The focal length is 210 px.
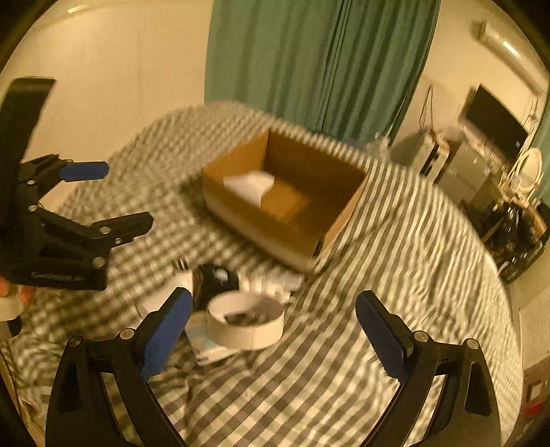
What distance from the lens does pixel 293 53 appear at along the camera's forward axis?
1167mm

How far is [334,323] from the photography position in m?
0.220

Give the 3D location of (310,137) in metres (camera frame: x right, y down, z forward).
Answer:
(0.094, -0.250, 0.520)

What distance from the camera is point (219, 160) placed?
331 mm

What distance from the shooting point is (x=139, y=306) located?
0.215m

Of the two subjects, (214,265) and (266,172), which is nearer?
(214,265)

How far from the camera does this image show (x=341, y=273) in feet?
0.973

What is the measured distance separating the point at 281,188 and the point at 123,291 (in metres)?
0.352

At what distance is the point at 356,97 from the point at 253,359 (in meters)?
2.360

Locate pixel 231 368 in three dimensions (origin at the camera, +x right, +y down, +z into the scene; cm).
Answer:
(-4.2, 13.3, 17.3)

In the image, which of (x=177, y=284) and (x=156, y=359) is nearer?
(x=156, y=359)

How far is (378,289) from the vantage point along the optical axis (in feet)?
0.846

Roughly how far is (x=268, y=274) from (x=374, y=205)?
0.843 feet

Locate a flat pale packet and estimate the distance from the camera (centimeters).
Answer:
[206,344], 18.9 centimeters

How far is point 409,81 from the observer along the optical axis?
136.2 centimetres

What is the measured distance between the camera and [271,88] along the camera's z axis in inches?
49.51

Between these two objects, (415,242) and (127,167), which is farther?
(127,167)

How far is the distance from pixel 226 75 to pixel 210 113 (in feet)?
2.194
